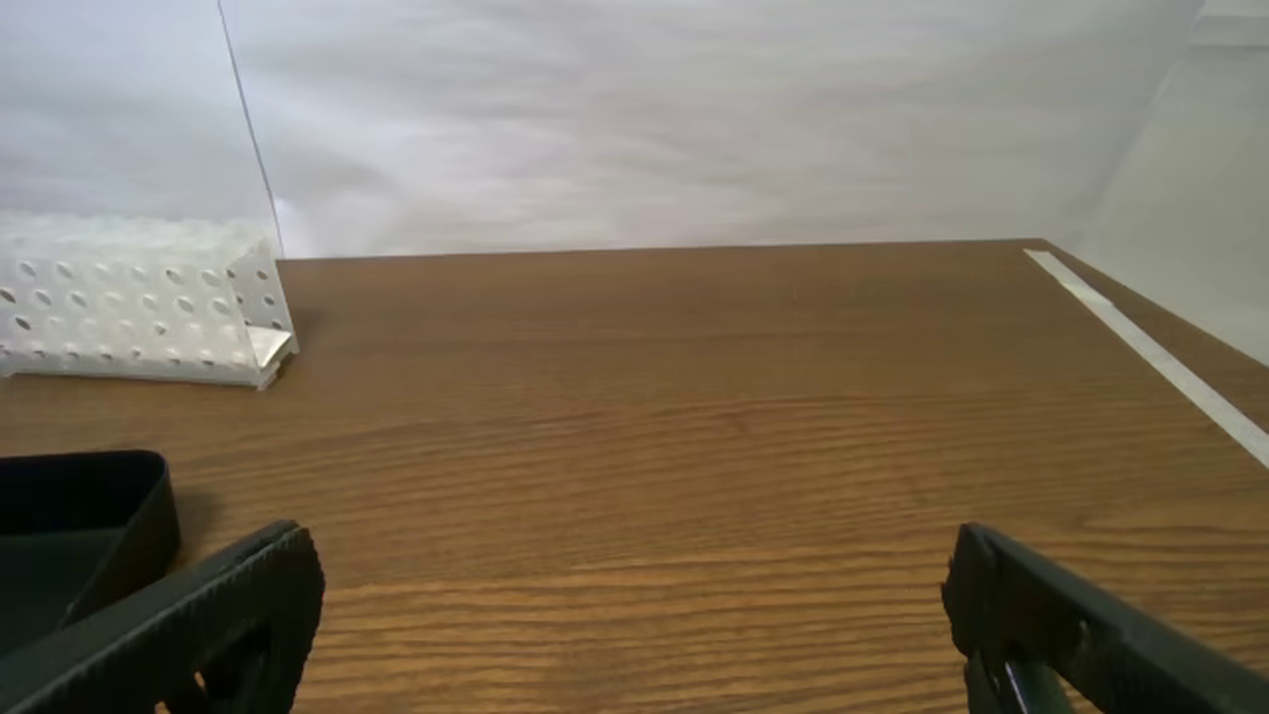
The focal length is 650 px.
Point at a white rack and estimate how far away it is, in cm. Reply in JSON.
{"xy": [143, 298], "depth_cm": 40.9}
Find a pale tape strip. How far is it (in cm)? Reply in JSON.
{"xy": [1232, 419], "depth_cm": 43.7}
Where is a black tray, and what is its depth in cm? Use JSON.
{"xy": [90, 534], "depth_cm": 31.5}
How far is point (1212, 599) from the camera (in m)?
0.309
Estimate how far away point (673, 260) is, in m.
0.618
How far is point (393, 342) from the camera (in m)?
0.476
